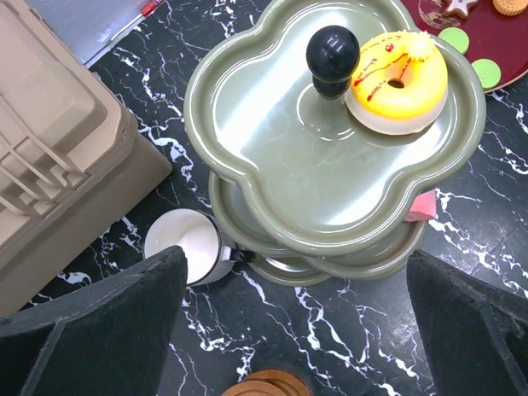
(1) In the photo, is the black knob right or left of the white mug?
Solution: Right.
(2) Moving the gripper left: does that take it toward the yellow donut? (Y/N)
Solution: N.
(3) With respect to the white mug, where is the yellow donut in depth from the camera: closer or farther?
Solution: Closer.
